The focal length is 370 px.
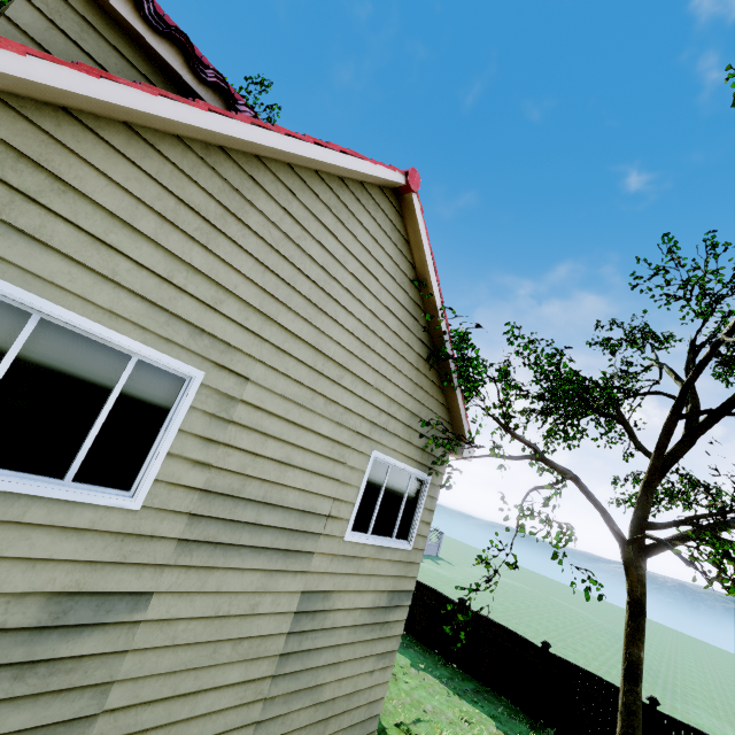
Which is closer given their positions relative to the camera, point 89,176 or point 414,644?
point 89,176

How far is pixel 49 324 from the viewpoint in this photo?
2912 millimetres

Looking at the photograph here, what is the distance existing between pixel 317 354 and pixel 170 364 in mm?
1843

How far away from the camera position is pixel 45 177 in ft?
9.20

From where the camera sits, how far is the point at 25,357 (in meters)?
2.82

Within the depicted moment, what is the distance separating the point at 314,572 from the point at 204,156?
17.1 feet

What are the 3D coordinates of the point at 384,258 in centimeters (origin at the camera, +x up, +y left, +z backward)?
(171, -26, -579)

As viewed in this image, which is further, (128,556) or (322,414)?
(322,414)

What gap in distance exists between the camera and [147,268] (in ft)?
11.0

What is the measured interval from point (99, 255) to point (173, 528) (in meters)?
2.63

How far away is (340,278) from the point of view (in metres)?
5.11

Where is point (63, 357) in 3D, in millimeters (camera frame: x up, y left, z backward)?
(79, 2470, -2988)

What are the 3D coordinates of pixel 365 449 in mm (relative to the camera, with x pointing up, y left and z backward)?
(-1283, 27, -5742)

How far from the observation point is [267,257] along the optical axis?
424 cm

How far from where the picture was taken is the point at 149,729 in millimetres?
3613

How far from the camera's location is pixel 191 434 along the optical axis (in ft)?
12.3

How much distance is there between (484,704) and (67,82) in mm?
15671

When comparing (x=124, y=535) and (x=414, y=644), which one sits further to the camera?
(x=414, y=644)

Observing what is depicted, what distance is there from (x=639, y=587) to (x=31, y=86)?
12445 mm

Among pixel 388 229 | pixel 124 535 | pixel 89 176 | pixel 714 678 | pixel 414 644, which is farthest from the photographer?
pixel 714 678

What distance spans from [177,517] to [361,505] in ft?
9.47

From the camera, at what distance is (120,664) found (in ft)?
11.1

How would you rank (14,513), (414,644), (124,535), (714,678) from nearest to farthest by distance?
(14,513), (124,535), (414,644), (714,678)
